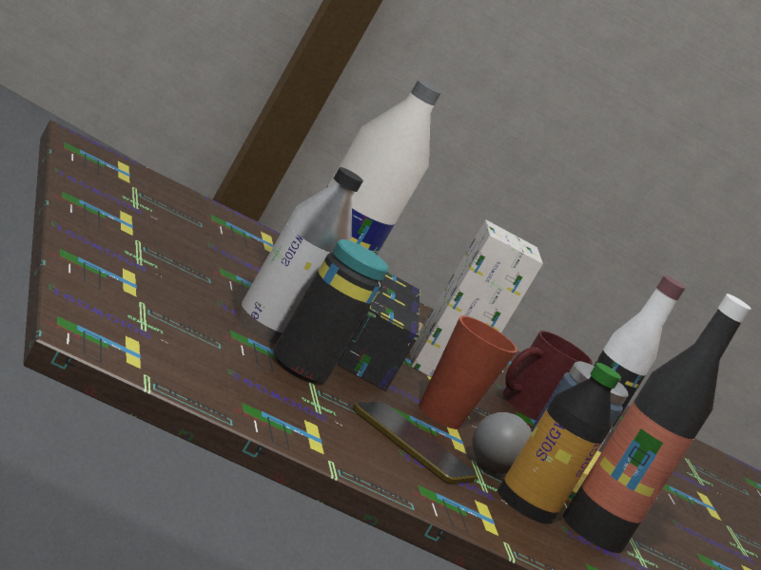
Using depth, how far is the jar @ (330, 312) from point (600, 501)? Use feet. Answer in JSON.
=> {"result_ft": 1.2}
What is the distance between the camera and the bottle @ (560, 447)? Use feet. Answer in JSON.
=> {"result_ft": 7.6}
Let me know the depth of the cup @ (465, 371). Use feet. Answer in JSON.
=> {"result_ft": 8.1}
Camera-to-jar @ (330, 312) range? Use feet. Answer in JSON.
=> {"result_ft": 7.7}
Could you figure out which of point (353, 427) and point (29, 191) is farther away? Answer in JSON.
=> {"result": "point (29, 191)"}
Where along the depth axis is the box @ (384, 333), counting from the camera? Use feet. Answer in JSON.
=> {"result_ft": 8.1}
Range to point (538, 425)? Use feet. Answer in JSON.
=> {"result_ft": 7.7}
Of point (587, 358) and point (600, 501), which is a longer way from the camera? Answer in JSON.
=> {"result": "point (587, 358)"}
